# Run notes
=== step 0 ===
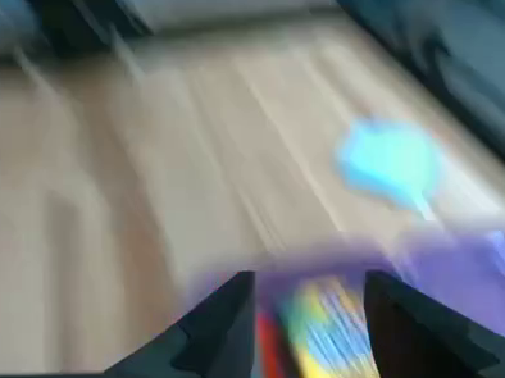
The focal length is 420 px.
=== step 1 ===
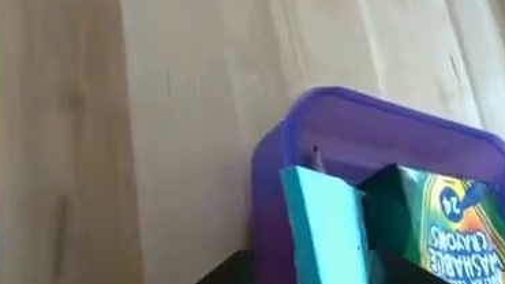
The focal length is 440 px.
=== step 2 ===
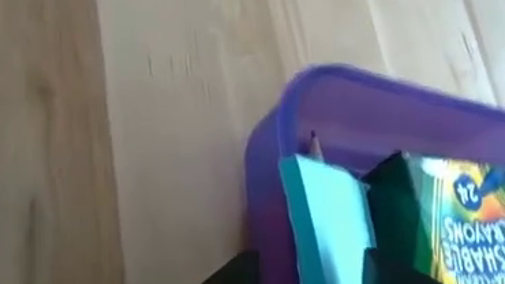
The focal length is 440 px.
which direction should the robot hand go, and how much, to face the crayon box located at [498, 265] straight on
Right by 0.072 meters; down by 0.028 meters
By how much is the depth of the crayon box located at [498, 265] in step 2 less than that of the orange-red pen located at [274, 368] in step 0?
0.105 meters
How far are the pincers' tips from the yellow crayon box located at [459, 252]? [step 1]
0.095 meters
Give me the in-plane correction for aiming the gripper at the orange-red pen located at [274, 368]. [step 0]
Left by 0.012 meters; down by 0.131 meters
